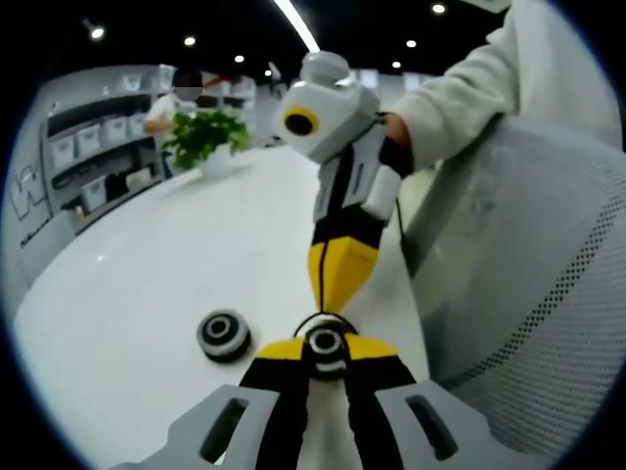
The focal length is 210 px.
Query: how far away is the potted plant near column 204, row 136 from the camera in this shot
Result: The camera sees the potted plant near column 204, row 136 at a depth of 60.0 centimeters.
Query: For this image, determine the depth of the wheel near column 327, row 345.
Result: The wheel near column 327, row 345 is at a depth of 12.2 centimeters.
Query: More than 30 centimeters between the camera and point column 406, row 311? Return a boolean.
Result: false
